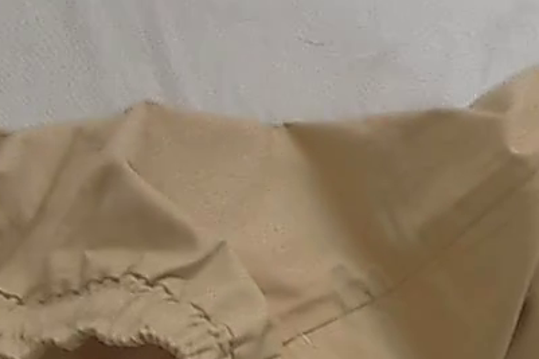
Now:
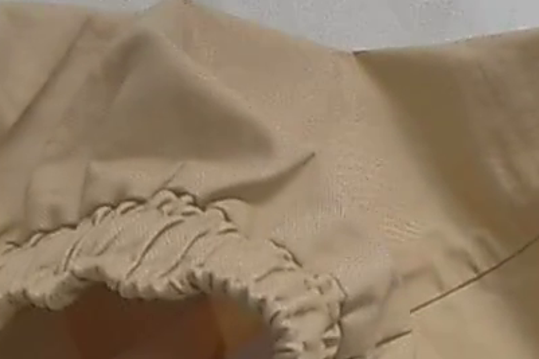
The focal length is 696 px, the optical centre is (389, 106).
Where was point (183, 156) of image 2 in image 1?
[141, 248]
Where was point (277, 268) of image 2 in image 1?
[193, 323]
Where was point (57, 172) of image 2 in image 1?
[64, 256]
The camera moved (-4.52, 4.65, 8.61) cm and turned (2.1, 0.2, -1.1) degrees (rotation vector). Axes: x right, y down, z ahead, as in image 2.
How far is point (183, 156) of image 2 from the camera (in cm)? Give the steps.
Same point in image 1: (141, 248)
Lens distortion: too large to triangulate
Estimated depth ≈ 14.7 cm
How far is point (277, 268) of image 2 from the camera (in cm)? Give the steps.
Same point in image 1: (193, 323)
Lens distortion: too large to triangulate
Estimated depth ≈ 11.8 cm
